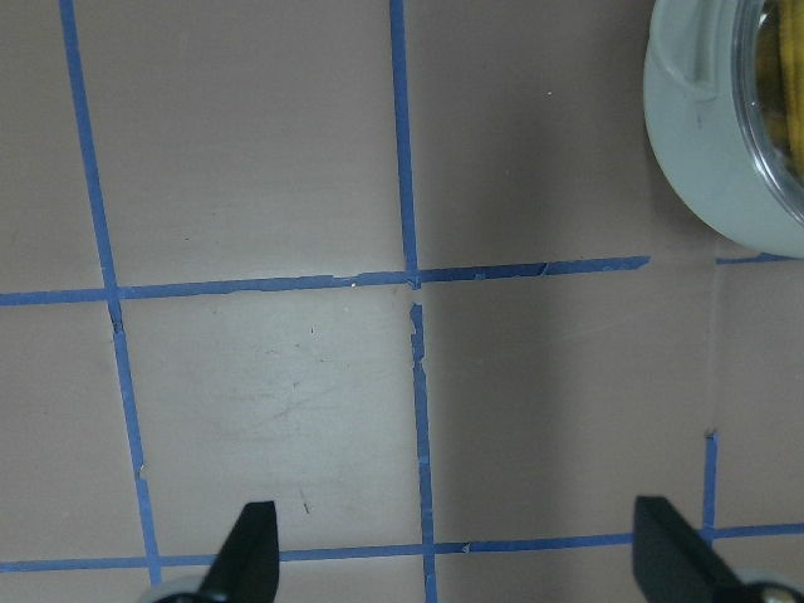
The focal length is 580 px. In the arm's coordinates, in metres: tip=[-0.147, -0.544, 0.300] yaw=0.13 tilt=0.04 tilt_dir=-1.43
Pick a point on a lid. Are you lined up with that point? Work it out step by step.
Lid: at (769, 34)
Where the gripper would land: (423, 318)
Error right in the image ~ 0.216 m
Error up in the image ~ 0.190 m
Image right, in the arm's axes = (cos(yaw), sin(yaw)) = (cos(0.13), sin(0.13)) = (0.992, 0.130)
Image up, in the arm's axes = (-sin(yaw), cos(yaw)) = (-0.130, 0.992)
Move = error right * image right + error up * image up = 0.216 * (0.992, 0.130) + 0.190 * (-0.130, 0.992) = (0.190, 0.217) m
New position = tip + move = (-0.147, -0.544) + (0.190, 0.217) = (0.043, -0.327) m
Length of the move = sqrt(0.190**2 + 0.217**2) = 0.288 m
Lined up (within 0.02 m)? 0.288 >= 0.02, so no
